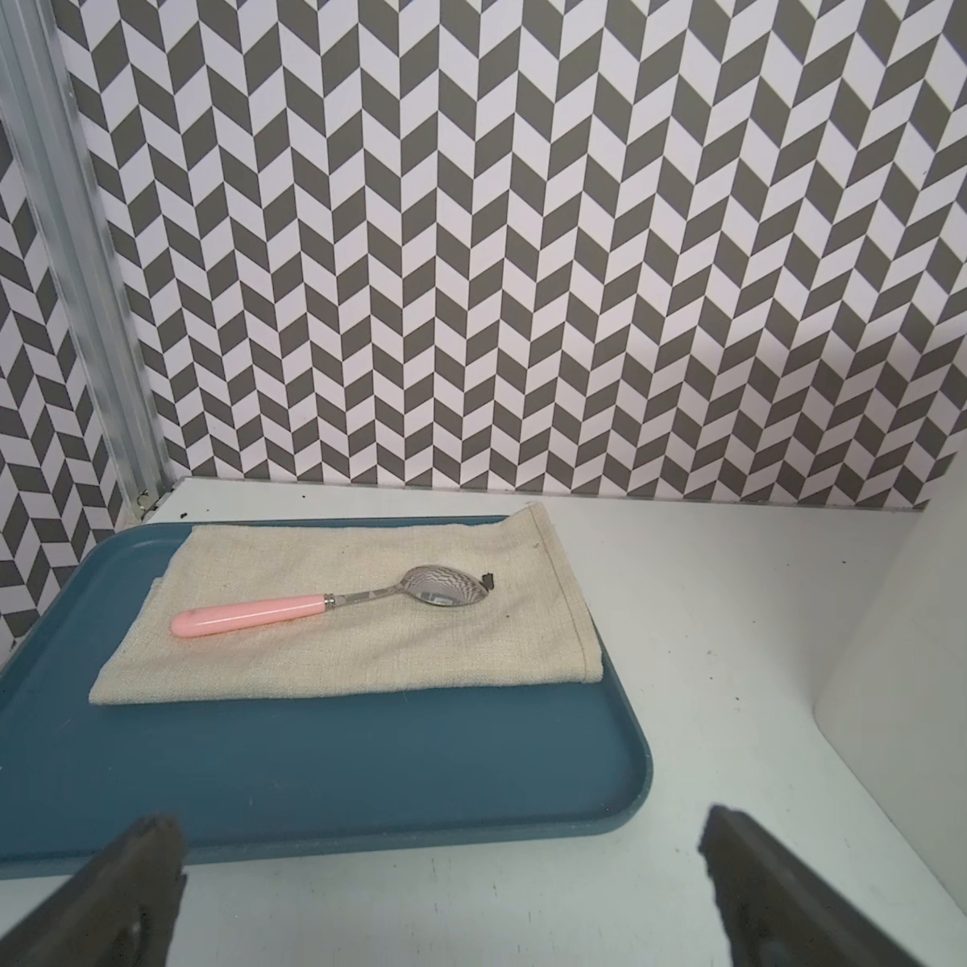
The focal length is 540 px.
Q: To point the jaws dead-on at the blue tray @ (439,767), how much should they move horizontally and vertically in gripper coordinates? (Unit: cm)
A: The gripper should go 1.1 cm right and 12.3 cm down.
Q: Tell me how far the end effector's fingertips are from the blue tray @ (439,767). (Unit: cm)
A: It's 16.6 cm.
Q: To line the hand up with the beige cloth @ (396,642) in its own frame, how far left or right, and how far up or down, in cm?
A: You'd move 1.0 cm left and 10.4 cm down.
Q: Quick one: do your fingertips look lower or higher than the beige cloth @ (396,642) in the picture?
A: The fingertips are lower in the picture.
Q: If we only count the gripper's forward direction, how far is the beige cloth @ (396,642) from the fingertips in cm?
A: 17.1 cm or so.
